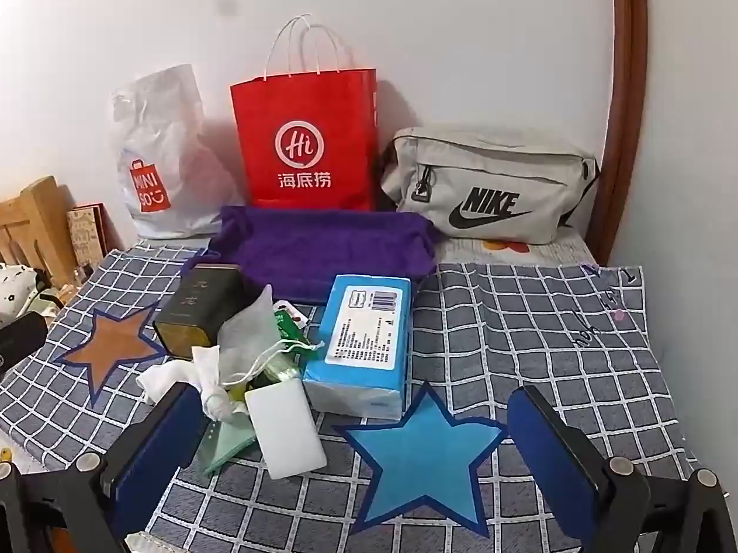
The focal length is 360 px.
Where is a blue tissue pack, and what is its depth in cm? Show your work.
Location: (355, 374)
Endpoints: (324, 344), (407, 349)
Size in pixels = sqrt((407 - 324)^2 + (349 - 344)^2) = 83 px
Physical size: about 7.9 cm
Depth = focal length * physical size / size in pixels = 360 * 7.9 / 83 = 34.3 cm
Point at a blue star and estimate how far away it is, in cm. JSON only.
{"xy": [423, 458], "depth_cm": 29.3}
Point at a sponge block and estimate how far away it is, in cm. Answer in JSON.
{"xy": [281, 416], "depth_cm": 28.5}
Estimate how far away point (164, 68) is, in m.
0.60
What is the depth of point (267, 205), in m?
0.65
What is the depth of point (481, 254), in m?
0.56
